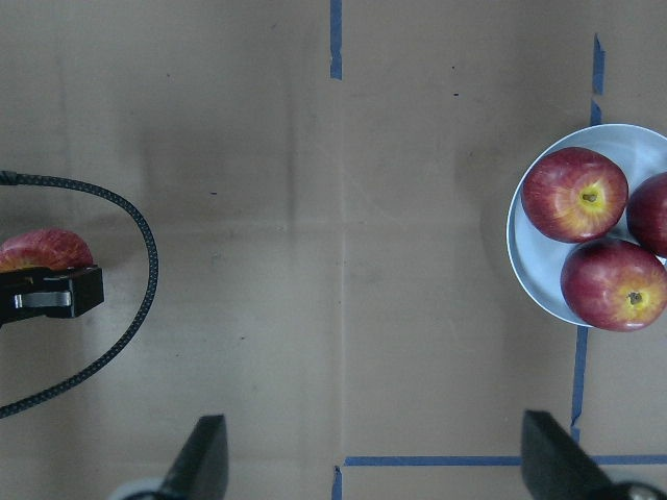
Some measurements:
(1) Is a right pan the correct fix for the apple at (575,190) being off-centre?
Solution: yes
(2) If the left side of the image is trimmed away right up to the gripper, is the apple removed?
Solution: no
